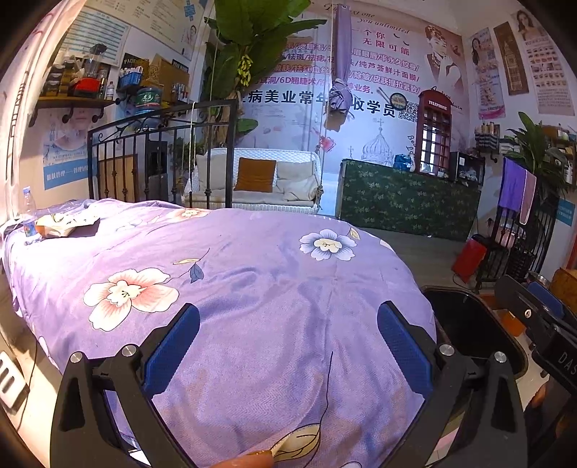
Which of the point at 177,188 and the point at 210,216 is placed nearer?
the point at 210,216

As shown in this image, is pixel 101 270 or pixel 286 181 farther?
pixel 286 181

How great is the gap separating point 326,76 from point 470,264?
2.65 m

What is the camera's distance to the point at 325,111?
241.5 cm

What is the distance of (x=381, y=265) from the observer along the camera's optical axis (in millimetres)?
433

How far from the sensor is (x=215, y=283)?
325 millimetres

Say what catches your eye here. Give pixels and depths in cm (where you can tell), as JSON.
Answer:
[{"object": "quilt", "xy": [234, 274], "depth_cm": 35.6}, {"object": "green-covered counter", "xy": [408, 198], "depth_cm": 224.8}, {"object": "plastic water bottle", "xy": [29, 216]}, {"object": "black iron bed rail", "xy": [159, 158], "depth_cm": 161.0}, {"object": "crumpled wrapper", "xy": [63, 223]}, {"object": "bin", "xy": [465, 317], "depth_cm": 39.9}]

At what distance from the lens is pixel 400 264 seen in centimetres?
43.8

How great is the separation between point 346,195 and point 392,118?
4.258 feet

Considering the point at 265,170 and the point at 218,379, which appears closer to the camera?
the point at 218,379

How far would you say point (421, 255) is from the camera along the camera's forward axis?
1806mm

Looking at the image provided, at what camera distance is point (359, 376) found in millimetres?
181

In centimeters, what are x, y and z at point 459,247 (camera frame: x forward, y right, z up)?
(207.1, 202.8, -6.1)

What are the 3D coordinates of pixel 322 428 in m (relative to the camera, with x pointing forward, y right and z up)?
(0.128, 0.026, -0.148)

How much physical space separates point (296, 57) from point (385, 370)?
3234 mm

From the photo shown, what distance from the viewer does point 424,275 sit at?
144.5cm

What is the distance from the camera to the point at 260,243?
1.694 feet

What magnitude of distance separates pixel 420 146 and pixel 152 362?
3.18 meters
